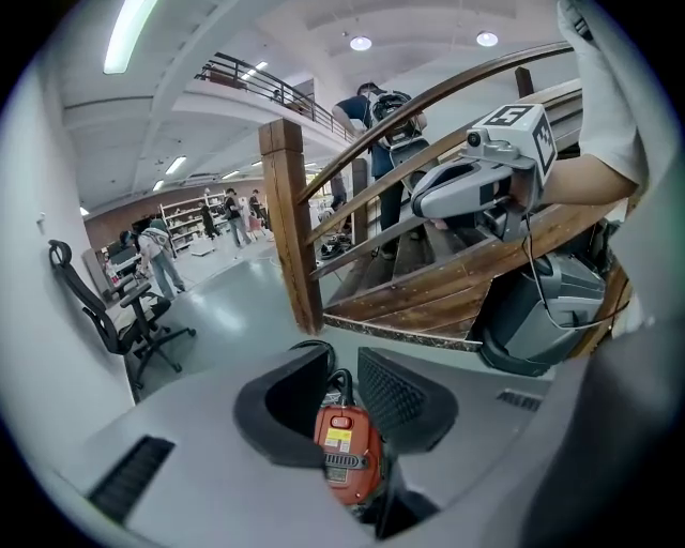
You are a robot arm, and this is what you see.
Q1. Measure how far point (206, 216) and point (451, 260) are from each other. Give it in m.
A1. 6.708 m

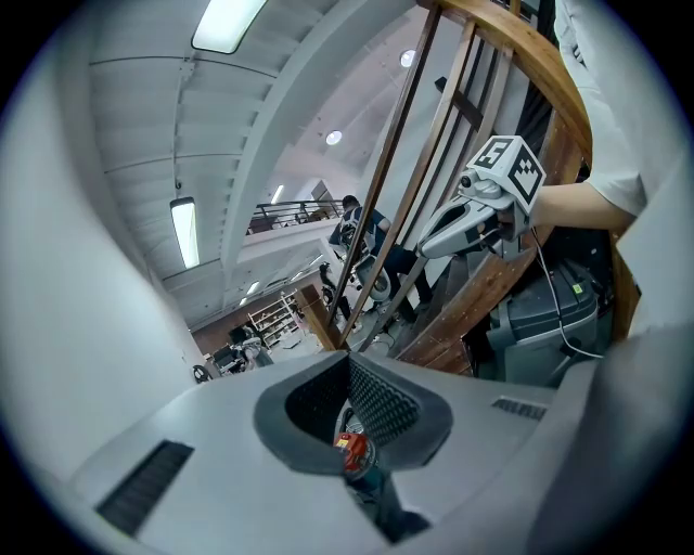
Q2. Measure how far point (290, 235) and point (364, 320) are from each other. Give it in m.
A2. 2.656 m

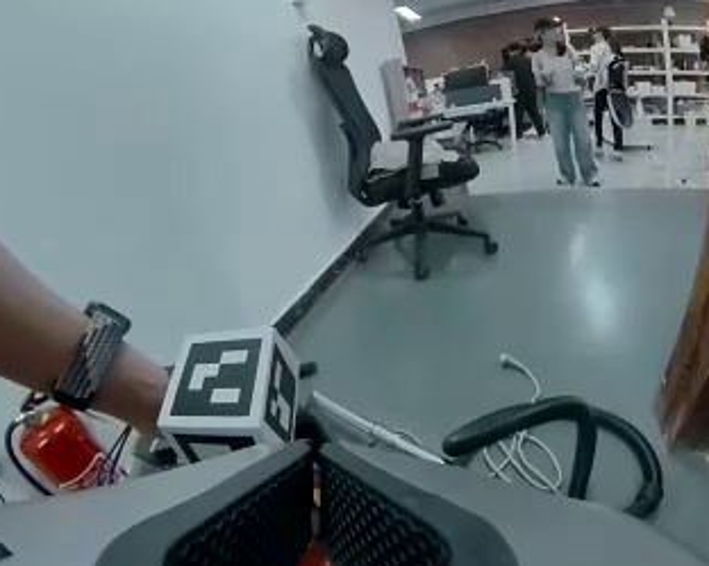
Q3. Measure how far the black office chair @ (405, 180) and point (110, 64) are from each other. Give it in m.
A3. 1.116 m

